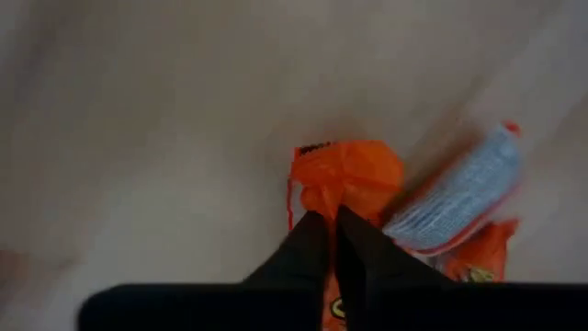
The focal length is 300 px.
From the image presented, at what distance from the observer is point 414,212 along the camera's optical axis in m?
0.123

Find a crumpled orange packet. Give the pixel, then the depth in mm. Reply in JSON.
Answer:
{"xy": [349, 173], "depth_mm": 104}

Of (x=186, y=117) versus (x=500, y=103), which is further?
(x=500, y=103)

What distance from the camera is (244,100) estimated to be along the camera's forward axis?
0.108m

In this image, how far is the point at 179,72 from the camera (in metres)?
0.100

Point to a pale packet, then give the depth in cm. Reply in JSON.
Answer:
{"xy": [459, 195], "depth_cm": 12.1}

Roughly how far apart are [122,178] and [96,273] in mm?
48

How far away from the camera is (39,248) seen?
0.379 ft

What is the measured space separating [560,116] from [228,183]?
6.11 inches

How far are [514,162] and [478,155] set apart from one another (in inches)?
0.63

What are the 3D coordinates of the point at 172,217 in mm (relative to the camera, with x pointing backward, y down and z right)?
(-121, 20, -51)

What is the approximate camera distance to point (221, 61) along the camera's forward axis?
0.101 metres

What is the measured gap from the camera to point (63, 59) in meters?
0.092

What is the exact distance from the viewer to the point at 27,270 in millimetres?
119

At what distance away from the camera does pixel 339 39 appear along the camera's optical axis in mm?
105

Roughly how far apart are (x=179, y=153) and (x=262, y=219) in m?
0.044

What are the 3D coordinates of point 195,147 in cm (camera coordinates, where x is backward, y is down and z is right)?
(-11.1, -0.8, -3.8)

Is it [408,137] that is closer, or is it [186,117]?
[186,117]
